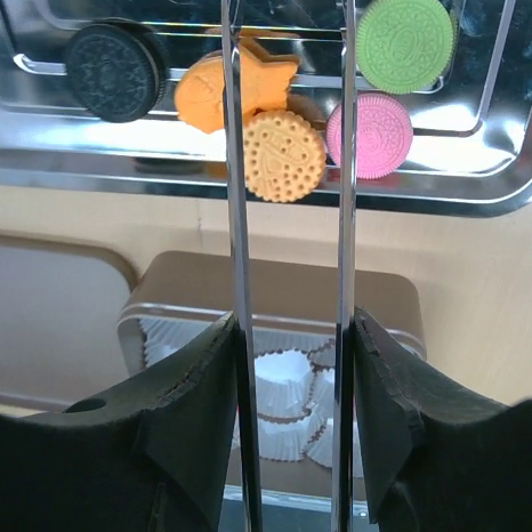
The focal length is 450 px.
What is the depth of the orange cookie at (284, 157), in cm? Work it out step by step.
Physical size: about 4.7 cm
Edge pixels: (284, 110), (284, 202)
Size in the image = 202 - 110 = 92 px
Depth = focal length * physical size / size in the image = 450 * 4.7 / 92 = 23.0 cm
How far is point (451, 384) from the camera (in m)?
0.085
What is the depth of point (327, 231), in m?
0.278
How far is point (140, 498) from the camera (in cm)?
6.1
